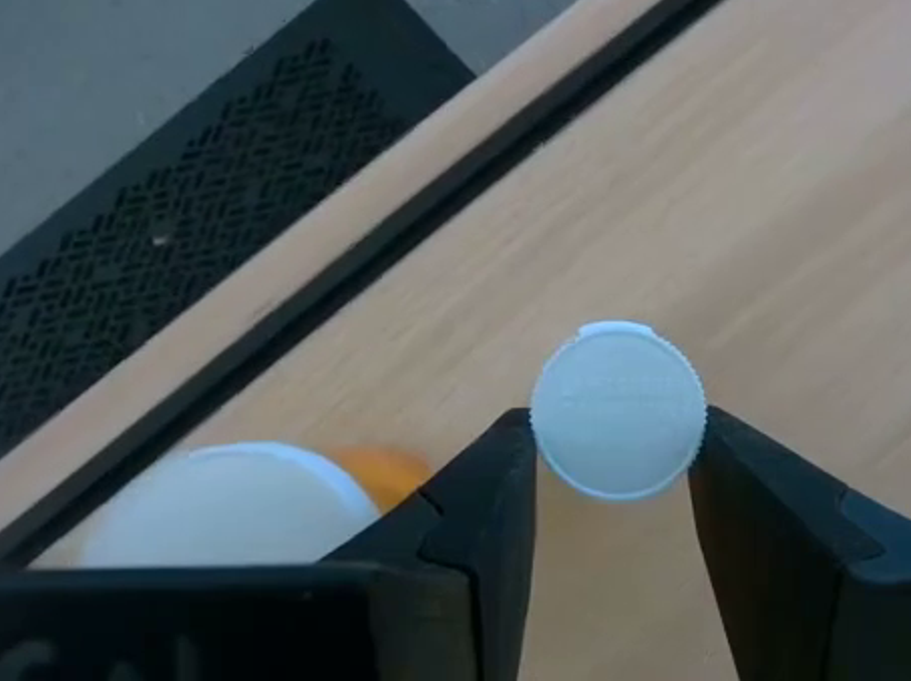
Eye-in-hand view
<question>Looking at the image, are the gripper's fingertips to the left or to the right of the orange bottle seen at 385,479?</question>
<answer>right</answer>
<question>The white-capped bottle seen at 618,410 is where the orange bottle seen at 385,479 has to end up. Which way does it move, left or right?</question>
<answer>right</answer>
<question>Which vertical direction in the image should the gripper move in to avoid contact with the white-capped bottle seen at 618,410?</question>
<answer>down</answer>
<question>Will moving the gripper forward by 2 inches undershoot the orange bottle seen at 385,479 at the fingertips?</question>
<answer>no</answer>
